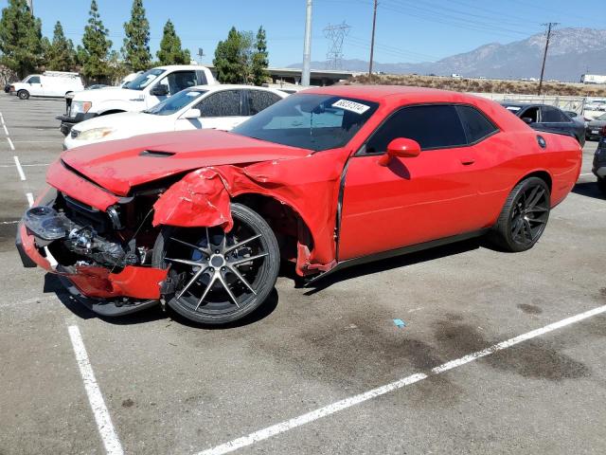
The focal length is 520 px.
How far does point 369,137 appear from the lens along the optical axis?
13.6 ft

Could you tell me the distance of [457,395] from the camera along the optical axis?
9.86 feet

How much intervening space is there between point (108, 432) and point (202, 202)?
140 centimetres

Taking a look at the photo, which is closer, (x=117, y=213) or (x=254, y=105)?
(x=117, y=213)

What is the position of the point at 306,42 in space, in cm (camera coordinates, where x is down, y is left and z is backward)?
(-534, -10, -1502)

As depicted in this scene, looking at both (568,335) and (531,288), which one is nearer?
(568,335)

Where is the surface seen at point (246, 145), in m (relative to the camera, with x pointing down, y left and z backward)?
(-0.62, 0.43, -3.94)

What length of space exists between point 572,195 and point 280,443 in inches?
339

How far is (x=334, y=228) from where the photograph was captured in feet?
13.0

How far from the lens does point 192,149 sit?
3.71m

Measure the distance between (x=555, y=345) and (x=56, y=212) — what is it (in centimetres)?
363

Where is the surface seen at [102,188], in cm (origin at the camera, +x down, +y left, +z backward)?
(-25, 128, -334)

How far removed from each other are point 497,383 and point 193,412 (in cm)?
181

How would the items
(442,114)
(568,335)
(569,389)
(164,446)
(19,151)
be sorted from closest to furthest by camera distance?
(164,446)
(569,389)
(568,335)
(442,114)
(19,151)

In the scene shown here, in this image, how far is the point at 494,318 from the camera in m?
4.07

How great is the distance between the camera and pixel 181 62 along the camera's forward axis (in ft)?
176

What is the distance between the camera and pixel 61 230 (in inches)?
131

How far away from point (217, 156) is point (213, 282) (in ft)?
2.80

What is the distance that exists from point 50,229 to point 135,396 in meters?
1.24

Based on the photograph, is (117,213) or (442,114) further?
(442,114)

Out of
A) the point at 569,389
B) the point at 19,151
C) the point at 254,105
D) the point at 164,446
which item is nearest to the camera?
the point at 164,446

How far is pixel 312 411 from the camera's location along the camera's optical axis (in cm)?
278

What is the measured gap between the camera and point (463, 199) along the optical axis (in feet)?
15.7
